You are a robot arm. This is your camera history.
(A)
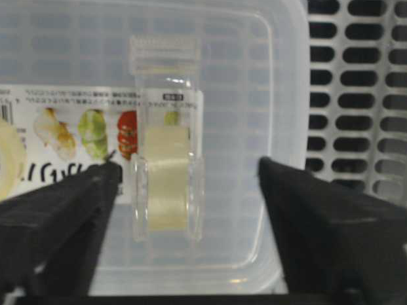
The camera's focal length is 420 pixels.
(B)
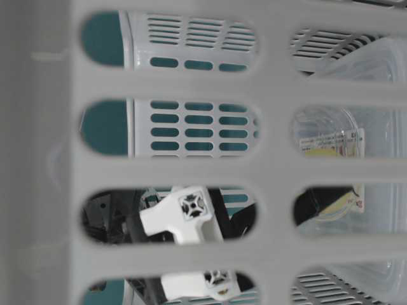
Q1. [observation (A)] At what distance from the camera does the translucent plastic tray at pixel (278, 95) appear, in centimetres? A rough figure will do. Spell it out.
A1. Nineteen centimetres.

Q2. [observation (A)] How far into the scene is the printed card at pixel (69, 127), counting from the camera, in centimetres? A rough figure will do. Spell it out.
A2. Eighteen centimetres.

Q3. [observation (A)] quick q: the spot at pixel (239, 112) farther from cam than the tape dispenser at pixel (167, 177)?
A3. Yes.

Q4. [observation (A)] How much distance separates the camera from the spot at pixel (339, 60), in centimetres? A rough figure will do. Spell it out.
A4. Twenty-seven centimetres.

